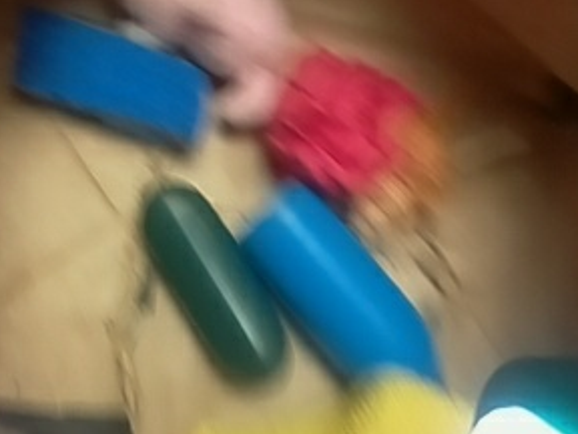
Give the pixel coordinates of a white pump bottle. I don't see a white pump bottle.
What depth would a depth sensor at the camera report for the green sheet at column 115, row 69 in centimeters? No green sheet in view, so I can't say.
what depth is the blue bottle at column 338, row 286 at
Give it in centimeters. 20.9 cm
